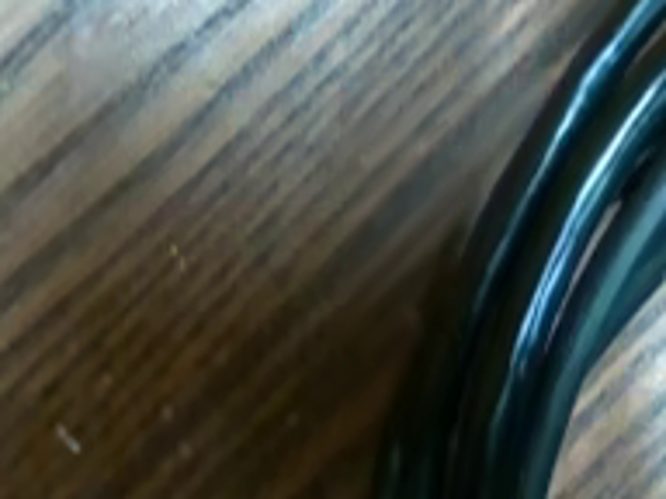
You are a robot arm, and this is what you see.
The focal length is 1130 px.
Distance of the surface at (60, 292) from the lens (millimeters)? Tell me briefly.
It's about 109mm away.
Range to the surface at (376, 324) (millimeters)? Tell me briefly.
Approximately 113mm.
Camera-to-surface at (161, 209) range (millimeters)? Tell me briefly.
109mm, roughly.
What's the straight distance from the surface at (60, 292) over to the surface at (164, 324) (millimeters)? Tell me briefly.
10mm or so.
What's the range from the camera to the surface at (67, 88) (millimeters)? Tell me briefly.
I'd estimate 107mm.
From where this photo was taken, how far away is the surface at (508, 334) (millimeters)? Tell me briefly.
Approximately 100mm.
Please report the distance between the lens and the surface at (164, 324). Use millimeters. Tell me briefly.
It's 110mm away.
